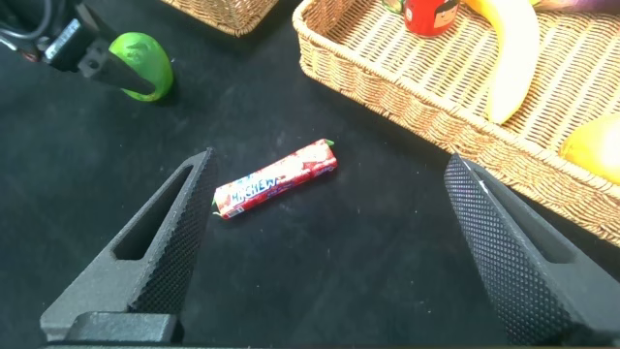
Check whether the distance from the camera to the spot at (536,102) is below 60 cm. Yes.
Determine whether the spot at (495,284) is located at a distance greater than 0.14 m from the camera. No.
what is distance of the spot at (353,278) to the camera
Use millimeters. 291 mm.
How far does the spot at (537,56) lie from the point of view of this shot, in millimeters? 306 mm.
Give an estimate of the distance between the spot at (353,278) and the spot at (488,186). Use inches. 8.2 in.
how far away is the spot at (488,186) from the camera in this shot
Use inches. 4.1 in.
